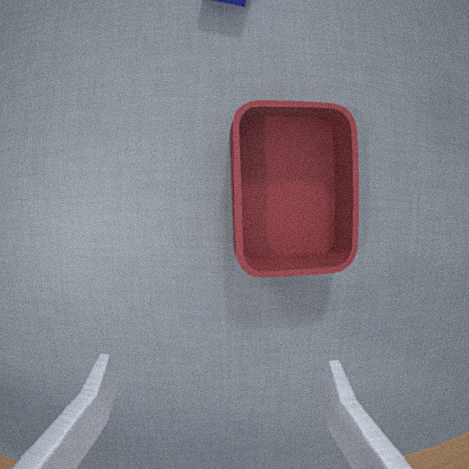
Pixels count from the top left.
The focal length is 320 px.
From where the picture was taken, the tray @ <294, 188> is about 208 millimeters away.
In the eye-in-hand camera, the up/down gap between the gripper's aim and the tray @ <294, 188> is 24 millimeters up.
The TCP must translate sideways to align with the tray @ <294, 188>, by 48 millimeters right.
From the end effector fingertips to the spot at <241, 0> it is 228 millimeters.
